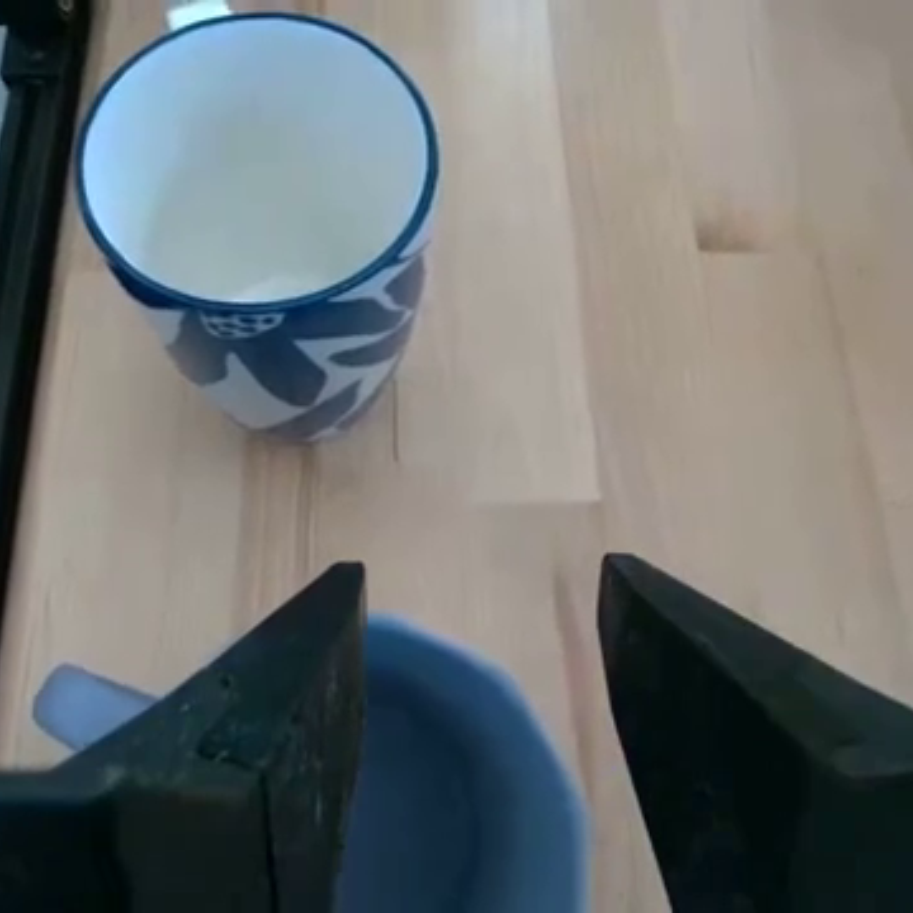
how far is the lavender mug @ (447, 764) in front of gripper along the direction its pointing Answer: 9.7 centimetres.
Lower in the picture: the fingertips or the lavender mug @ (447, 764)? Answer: The lavender mug @ (447, 764).
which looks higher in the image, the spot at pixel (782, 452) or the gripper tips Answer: The spot at pixel (782, 452).
